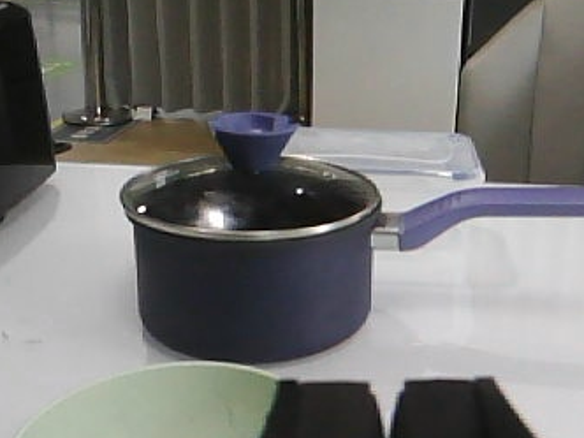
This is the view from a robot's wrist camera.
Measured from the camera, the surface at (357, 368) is 55 cm away.
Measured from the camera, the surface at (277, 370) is 55 cm away.
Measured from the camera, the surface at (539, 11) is 157 cm away.
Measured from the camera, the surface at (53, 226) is 78 cm away.
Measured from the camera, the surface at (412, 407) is 11 cm away.
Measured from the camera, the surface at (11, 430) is 49 cm away.
